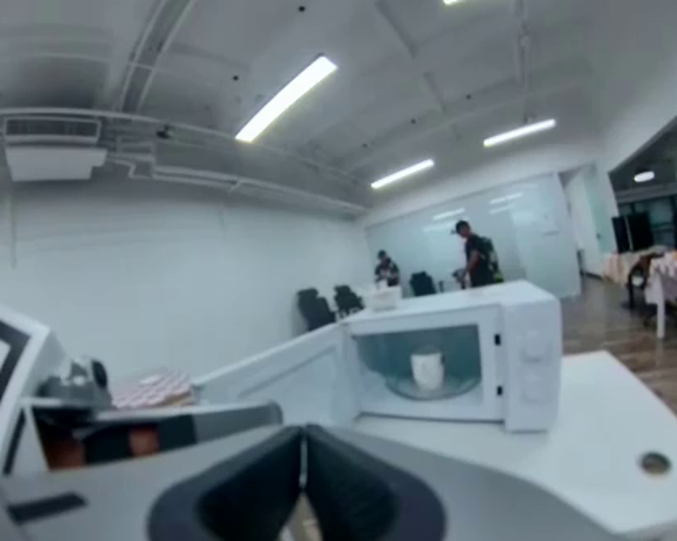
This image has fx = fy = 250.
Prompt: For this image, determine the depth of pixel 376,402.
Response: 0.5 meters

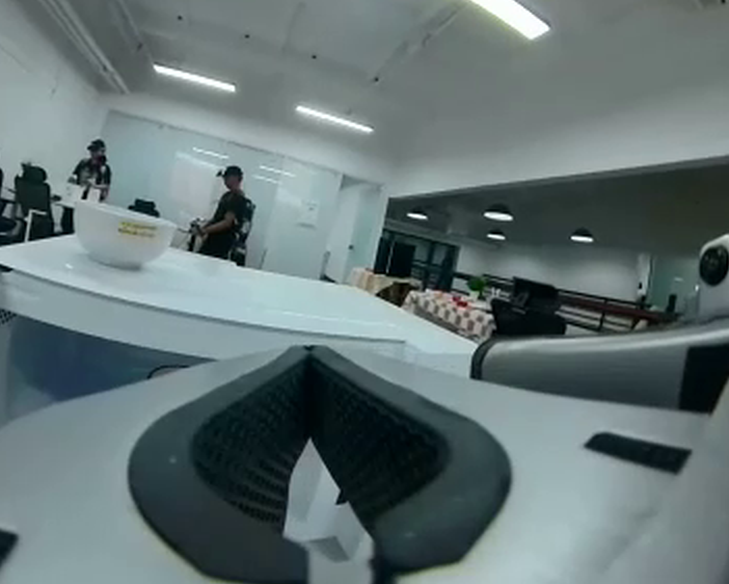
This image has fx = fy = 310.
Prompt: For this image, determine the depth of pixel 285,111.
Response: 4.8 meters

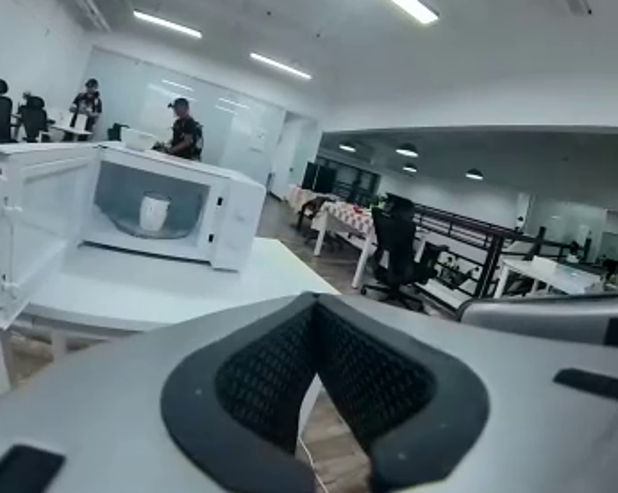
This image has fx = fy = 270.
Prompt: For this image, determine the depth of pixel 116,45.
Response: 3.7 meters

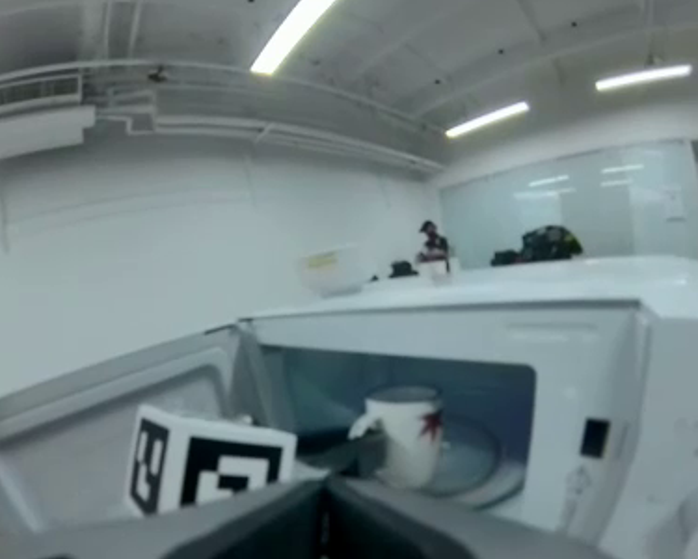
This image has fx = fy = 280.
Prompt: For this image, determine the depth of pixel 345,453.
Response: 0.2 meters

